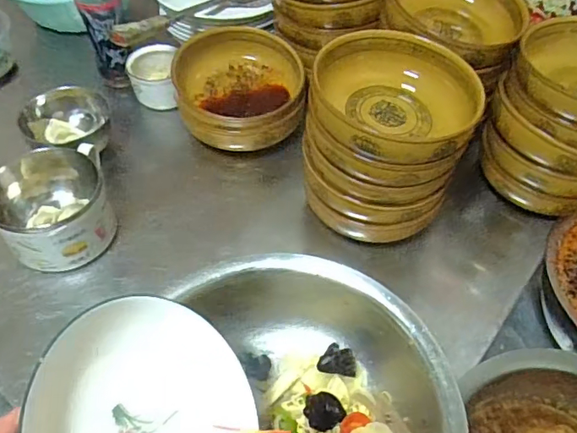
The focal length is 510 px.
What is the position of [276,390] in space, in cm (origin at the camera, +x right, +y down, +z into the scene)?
(-1.3, 19.2, 56.8)

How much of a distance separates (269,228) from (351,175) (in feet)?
0.84

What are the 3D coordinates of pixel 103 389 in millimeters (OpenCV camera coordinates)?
(-139, 130, 396)

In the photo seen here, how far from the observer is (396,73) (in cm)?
63.1

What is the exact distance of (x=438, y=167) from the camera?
0.57 meters

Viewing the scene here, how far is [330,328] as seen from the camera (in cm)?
60.0

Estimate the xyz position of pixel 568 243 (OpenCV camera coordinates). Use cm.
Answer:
(40.8, 4.0, 72.1)

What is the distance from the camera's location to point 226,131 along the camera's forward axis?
2.553ft

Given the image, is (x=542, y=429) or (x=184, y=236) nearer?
(x=542, y=429)

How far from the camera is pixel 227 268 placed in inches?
22.47

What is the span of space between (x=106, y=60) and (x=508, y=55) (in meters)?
0.64

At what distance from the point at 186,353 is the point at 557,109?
50.9 cm

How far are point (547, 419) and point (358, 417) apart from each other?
298 millimetres

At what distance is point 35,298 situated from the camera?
2.192 feet

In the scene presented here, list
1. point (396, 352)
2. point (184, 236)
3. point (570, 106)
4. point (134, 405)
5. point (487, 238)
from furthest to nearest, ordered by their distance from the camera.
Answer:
point (184, 236) > point (487, 238) > point (570, 106) > point (396, 352) > point (134, 405)

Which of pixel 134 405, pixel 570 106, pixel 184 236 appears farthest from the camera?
pixel 184 236

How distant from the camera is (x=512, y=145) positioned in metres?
0.66

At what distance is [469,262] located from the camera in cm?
68.0

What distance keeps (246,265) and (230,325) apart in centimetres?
7.7

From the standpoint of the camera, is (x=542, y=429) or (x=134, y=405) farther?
(x=542, y=429)

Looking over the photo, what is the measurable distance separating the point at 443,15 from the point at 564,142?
267mm

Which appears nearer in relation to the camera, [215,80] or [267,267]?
[267,267]

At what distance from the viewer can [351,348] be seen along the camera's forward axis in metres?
0.58
